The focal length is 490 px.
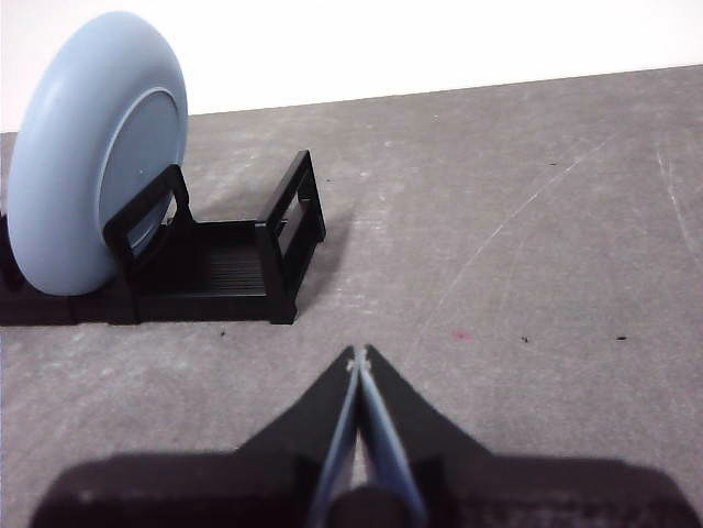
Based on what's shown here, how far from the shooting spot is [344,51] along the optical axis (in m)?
0.735

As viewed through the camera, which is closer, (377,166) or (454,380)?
(454,380)

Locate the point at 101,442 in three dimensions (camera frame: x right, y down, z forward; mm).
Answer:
(-142, 99, 273)

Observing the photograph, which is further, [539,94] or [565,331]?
[539,94]

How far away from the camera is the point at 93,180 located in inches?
11.45

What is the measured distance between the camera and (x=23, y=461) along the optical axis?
0.881 feet

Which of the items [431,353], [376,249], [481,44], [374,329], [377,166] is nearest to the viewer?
[431,353]

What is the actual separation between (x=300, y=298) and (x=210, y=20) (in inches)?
22.12

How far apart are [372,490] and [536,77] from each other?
28.98 inches

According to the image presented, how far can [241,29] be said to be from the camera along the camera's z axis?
734 mm

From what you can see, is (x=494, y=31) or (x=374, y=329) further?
(x=494, y=31)

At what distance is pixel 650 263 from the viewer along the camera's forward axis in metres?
0.338

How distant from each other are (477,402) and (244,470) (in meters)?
0.227

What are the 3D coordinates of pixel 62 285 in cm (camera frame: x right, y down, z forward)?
(-19.0, 1.5, 31.8)

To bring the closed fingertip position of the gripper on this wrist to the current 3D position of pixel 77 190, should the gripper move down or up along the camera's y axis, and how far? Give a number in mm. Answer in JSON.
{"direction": "up", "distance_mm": 67}

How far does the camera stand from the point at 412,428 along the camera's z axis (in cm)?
8.6

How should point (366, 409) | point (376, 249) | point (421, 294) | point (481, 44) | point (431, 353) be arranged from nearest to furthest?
point (366, 409), point (431, 353), point (421, 294), point (376, 249), point (481, 44)

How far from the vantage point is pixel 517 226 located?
40.0cm

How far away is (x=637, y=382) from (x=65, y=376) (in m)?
0.342

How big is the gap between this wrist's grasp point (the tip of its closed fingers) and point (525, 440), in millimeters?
146

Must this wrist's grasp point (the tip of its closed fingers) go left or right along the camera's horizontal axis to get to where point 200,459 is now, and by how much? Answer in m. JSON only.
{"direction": "left", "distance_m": 0.018}

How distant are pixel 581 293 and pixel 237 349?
227 mm

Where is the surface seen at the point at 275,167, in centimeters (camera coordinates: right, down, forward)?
(-10.0, -11.1, 57.8)

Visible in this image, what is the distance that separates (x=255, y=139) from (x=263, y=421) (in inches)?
18.86

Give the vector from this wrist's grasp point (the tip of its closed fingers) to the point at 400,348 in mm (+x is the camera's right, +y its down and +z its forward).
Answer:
(25, 27, 171)

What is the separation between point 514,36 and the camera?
0.697 m

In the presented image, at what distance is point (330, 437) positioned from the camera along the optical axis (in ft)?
0.272
